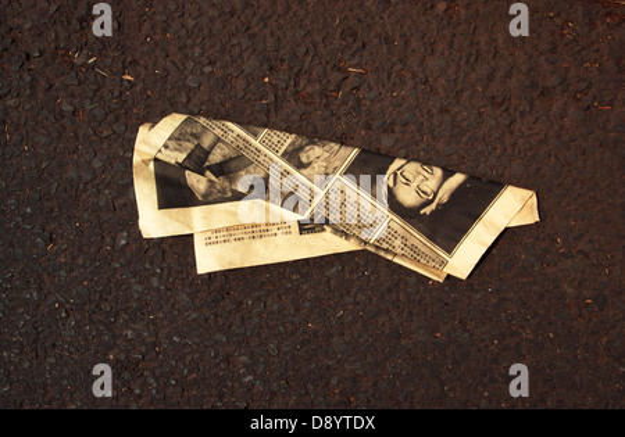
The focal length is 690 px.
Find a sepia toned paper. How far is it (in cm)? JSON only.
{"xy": [317, 194], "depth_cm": 48.0}
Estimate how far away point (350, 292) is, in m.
0.48
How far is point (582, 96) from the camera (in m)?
0.47
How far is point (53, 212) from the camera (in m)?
0.48
